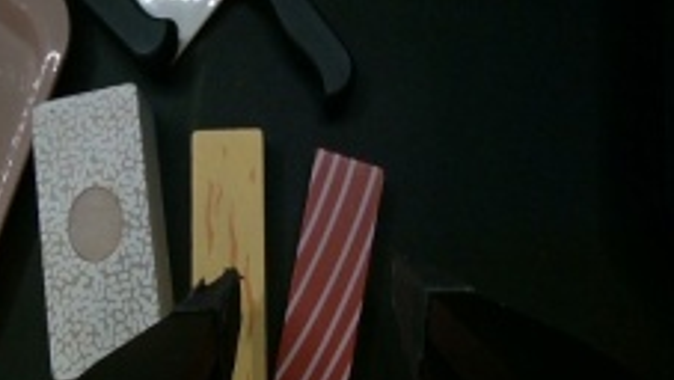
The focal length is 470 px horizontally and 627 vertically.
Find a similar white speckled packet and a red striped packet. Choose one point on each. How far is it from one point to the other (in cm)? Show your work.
Similar white speckled packet: pixel (99, 224), depth ≈ 16.4 cm
Red striped packet: pixel (331, 292), depth ≈ 17.0 cm
Difference across the image ≈ 8.4 cm
Depth difference = 17.0 - 16.4 = 0.6 cm
Total distance = √(difference across the image² + depth difference²) = √(8.4² + 0.6²) = 8.4 cm
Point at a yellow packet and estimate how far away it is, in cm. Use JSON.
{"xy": [230, 197], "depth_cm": 17.1}
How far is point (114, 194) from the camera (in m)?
0.165
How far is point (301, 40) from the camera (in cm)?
17.9
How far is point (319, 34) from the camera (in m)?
0.179
